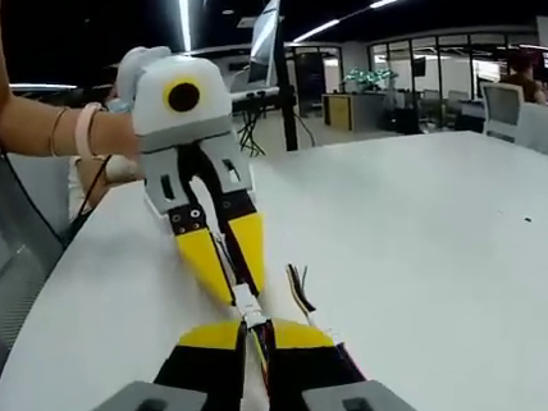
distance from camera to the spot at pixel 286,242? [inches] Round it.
11 inches

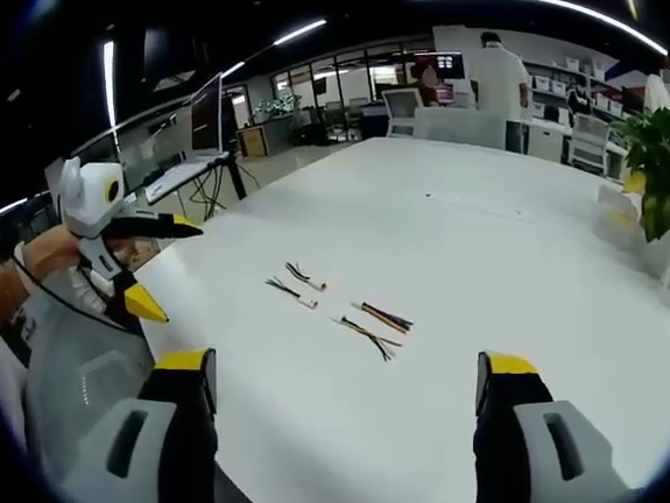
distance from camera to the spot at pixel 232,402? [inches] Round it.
8 inches

